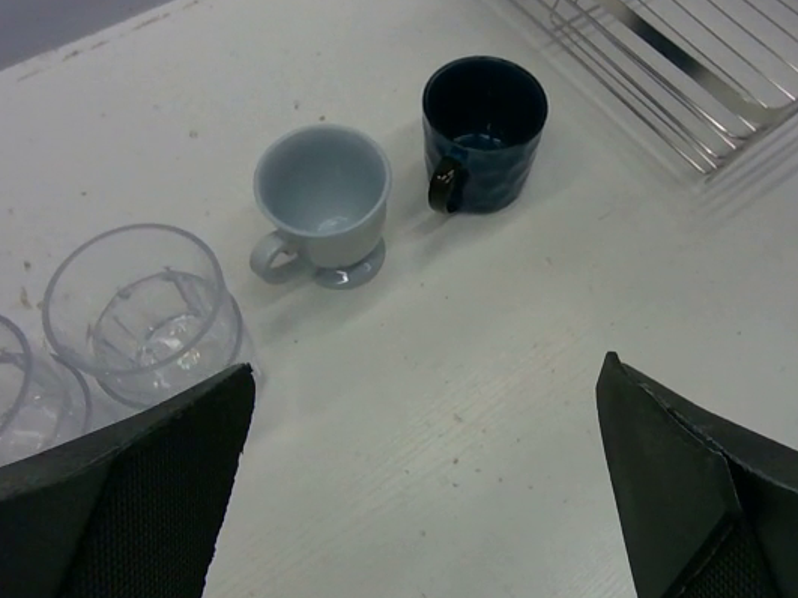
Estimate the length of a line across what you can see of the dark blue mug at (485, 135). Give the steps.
True span ≈ 11.4 cm
Edge pixels: (482, 55), (488, 212)
Apparent span = √((488 - 482)² + (212 - 55)²) = 157 px
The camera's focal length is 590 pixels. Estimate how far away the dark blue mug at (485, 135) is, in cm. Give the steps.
Depth = focal length × true span / apparent span = 590 × 11.4 / 157 = 42.8 cm
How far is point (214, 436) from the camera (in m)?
0.12
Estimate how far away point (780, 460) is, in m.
0.09
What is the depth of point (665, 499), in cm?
10.7
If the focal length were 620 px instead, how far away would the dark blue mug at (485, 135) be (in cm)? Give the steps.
Depth = focal length × true span / apparent span = 620 × 11.4 / 157 = 45.0 cm
